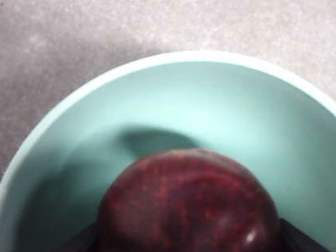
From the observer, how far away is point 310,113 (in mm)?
122

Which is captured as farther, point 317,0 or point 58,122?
point 317,0

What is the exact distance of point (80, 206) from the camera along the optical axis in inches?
5.79

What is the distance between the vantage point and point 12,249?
115mm

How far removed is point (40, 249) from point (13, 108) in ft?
0.225

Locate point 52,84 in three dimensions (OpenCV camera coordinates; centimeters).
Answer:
(-5.2, -1.8, 17.0)

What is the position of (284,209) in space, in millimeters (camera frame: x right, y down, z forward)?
(48, 35, 149)

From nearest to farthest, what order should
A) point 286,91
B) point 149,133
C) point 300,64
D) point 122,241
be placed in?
point 122,241
point 286,91
point 149,133
point 300,64

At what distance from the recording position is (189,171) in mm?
105

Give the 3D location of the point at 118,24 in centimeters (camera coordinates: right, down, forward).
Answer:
(-2.3, -4.7, 17.5)

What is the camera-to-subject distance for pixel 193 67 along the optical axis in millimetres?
120

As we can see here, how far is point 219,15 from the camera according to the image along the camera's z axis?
17.6 cm

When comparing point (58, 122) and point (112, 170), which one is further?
point (112, 170)

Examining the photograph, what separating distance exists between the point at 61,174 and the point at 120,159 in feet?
0.093

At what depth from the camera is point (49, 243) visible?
0.134 meters

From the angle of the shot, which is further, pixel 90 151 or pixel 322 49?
pixel 322 49

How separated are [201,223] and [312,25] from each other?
0.124 m

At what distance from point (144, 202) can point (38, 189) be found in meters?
0.041

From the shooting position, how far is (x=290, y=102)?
12.5 cm

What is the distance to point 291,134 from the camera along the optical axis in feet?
0.451

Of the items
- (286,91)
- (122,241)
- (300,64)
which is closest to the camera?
(122,241)

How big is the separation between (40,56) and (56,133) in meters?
0.070
